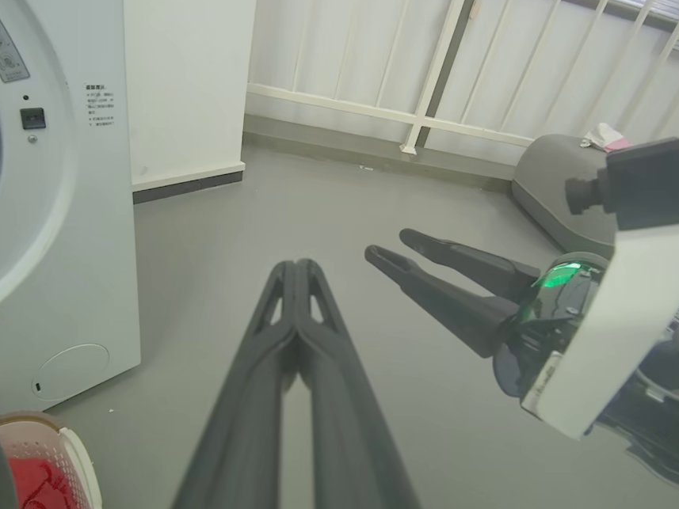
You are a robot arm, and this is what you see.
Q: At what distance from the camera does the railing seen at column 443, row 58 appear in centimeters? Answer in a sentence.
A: Seen from the camera, the railing seen at column 443, row 58 lies at a depth of 171.5 cm.
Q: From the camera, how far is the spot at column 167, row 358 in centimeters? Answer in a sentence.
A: The photo places the spot at column 167, row 358 at a depth of 74.2 cm.
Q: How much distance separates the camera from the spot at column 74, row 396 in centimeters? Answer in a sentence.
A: The estimated depth of the spot at column 74, row 396 from the camera is 63.2 cm.
